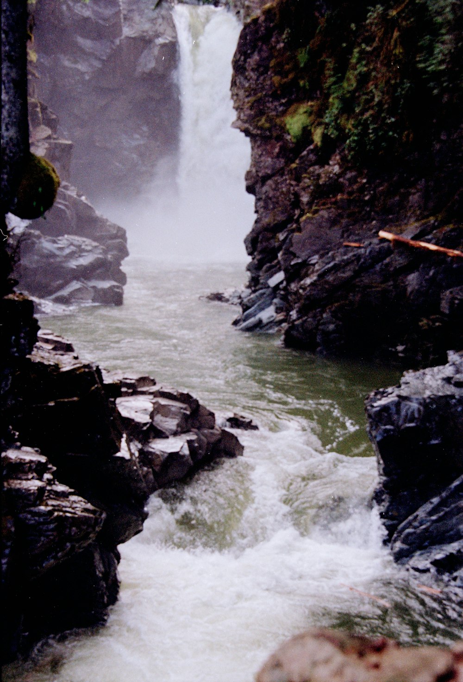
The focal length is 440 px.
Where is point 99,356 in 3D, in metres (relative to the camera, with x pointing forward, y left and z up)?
(16.58, 4.94, -0.60)

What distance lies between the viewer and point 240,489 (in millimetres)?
8289

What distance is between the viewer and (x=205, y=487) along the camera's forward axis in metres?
8.30

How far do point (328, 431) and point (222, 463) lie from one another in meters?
3.13

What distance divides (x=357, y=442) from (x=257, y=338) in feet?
34.2

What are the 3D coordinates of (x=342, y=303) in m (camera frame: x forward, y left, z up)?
(16.58, -4.16, 1.40)

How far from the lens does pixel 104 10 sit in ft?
158

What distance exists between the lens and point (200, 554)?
668cm

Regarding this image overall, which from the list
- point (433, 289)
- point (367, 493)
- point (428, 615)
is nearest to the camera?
point (428, 615)

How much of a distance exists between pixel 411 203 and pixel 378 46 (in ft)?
17.9

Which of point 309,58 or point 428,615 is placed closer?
point 428,615

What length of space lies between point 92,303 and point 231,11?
39.4m

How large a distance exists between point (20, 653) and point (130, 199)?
6543cm

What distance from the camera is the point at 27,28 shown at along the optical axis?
3787 mm

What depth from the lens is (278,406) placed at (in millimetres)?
12578

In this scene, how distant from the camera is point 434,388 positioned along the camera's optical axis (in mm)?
6336

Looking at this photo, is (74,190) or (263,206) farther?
(74,190)

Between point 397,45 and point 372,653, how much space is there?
57.4ft

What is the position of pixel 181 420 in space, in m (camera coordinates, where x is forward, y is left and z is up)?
(8.94, 1.01, -1.62)

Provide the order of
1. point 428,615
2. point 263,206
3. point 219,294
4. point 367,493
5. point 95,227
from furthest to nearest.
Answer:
point 95,227 → point 219,294 → point 263,206 → point 367,493 → point 428,615

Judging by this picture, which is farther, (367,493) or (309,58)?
(309,58)

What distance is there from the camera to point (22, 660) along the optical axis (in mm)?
4301

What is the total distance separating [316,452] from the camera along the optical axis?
32.1 ft
